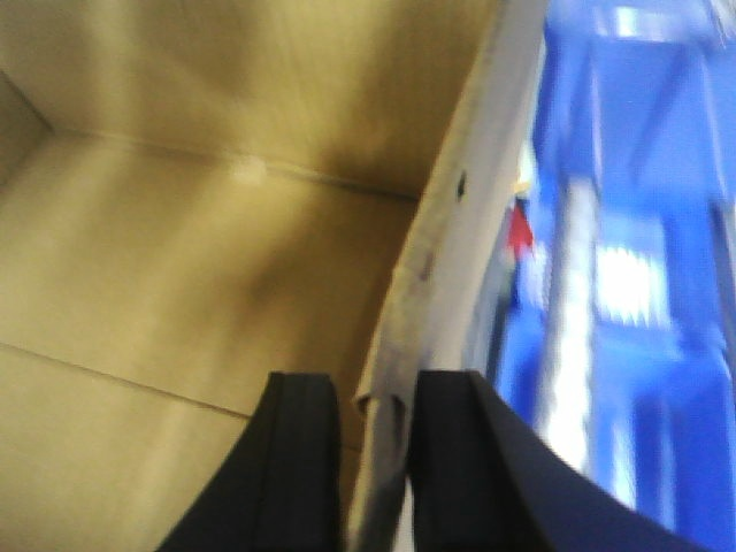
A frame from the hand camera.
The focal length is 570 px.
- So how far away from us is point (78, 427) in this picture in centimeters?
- 29.3cm.
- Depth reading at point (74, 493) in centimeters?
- 27.9cm.
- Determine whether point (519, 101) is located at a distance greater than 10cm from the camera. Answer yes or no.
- Yes.
